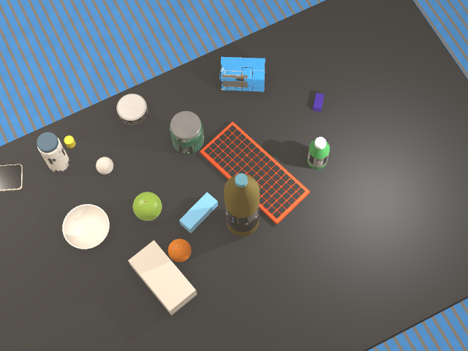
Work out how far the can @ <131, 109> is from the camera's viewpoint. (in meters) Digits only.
2.35
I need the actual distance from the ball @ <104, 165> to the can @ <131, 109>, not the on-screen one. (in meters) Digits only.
0.19
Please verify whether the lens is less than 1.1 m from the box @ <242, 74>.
Nope
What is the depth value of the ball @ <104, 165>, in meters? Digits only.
2.28
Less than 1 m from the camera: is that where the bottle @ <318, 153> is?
Nope
